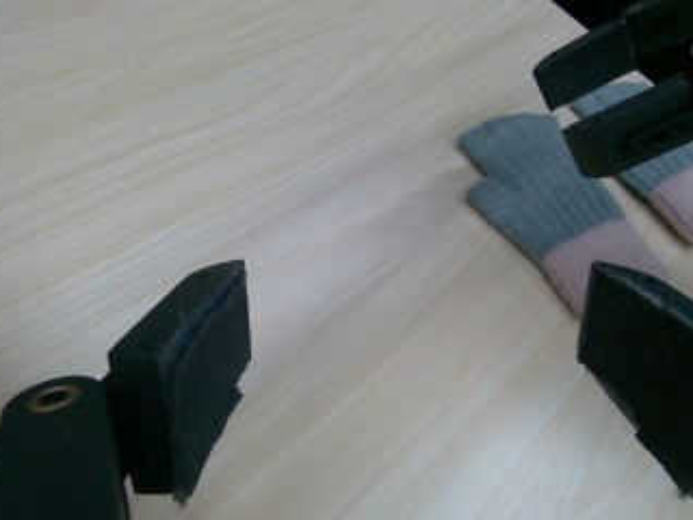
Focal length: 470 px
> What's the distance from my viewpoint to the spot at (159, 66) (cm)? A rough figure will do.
In this image, the depth of the spot at (159, 66) is roughly 31 cm.
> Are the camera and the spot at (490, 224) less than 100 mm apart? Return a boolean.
False
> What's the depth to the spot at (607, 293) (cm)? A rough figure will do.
The z-distance from the camera to the spot at (607, 293) is 9 cm.
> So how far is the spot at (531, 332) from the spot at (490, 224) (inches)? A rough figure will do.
Taking depth into account, the spot at (531, 332) and the spot at (490, 224) are 3 in apart.
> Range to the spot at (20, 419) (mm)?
The distance between the lens and the spot at (20, 419) is 63 mm.
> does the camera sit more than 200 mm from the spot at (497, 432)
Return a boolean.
True
